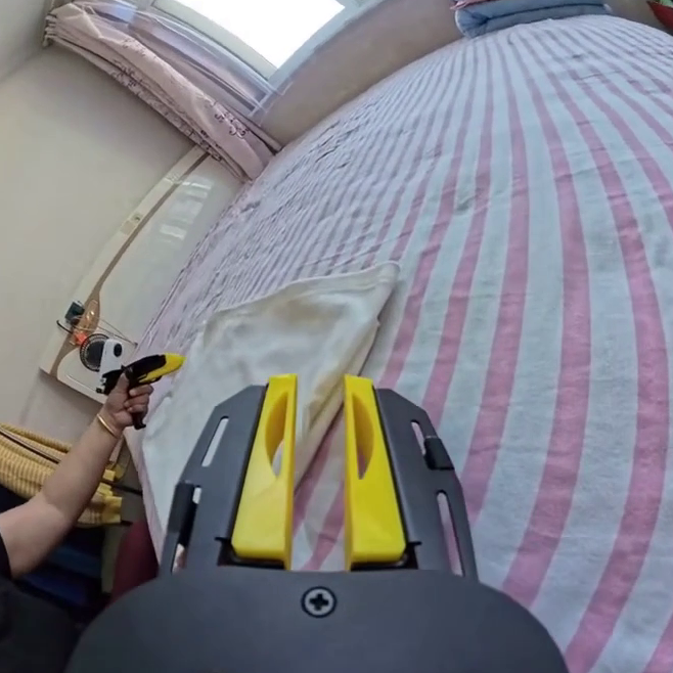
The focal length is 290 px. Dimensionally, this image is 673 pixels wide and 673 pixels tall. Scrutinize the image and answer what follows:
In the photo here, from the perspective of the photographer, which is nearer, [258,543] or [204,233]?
[258,543]

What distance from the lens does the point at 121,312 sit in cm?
184.3

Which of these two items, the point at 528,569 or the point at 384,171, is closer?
the point at 528,569

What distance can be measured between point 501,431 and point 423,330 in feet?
0.348

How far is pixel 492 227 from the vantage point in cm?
23.4

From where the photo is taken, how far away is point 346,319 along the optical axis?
277mm

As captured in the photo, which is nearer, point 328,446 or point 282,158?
point 328,446

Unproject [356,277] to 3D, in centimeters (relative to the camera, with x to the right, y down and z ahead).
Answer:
(2.2, -6.4, 30.8)

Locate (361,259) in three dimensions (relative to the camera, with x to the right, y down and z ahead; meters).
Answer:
(0.032, -0.099, 0.364)

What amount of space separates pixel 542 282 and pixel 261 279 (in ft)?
1.807

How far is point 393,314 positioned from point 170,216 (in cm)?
262.3

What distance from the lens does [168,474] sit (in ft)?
1.328

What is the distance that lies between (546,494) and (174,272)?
2.582 m

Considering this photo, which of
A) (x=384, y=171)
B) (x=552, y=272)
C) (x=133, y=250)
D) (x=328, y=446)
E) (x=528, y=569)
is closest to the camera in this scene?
(x=528, y=569)

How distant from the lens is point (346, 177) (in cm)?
63.5

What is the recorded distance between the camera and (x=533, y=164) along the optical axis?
23.5 centimetres

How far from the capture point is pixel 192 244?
2270 mm

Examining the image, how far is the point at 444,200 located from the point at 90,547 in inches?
64.75

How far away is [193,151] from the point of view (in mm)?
2286

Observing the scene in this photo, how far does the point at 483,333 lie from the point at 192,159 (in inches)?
121.17

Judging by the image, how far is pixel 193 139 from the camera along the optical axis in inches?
86.39

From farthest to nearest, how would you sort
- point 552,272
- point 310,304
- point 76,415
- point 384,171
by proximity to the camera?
point 76,415 > point 384,171 > point 310,304 > point 552,272

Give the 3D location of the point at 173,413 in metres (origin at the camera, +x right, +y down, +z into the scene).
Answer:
(-0.376, 0.168, 0.576)
